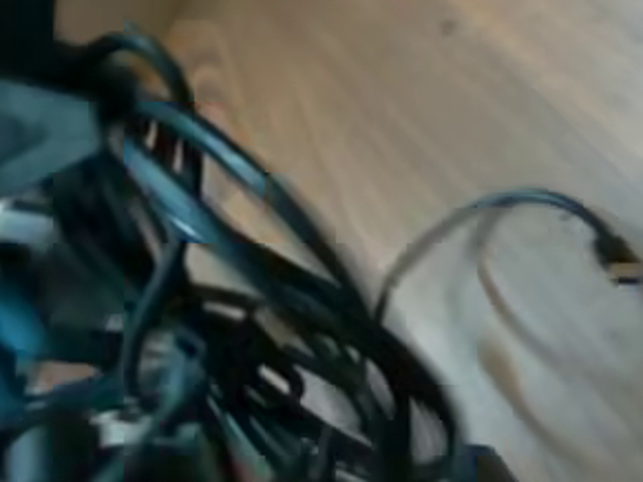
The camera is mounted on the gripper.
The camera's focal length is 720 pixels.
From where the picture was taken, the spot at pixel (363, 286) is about 46.1 cm away.
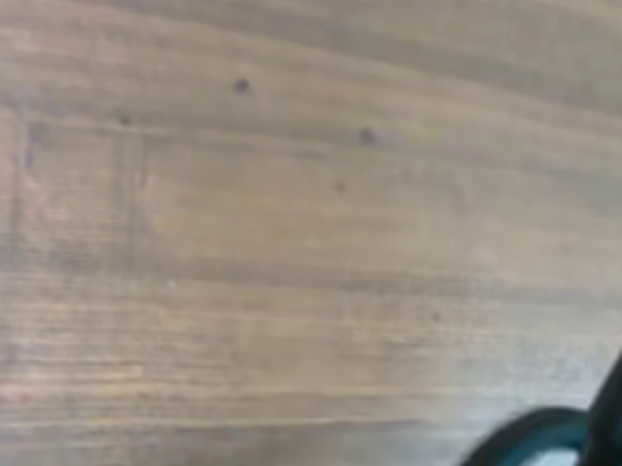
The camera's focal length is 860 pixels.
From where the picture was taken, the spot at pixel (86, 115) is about 32.6 cm away.
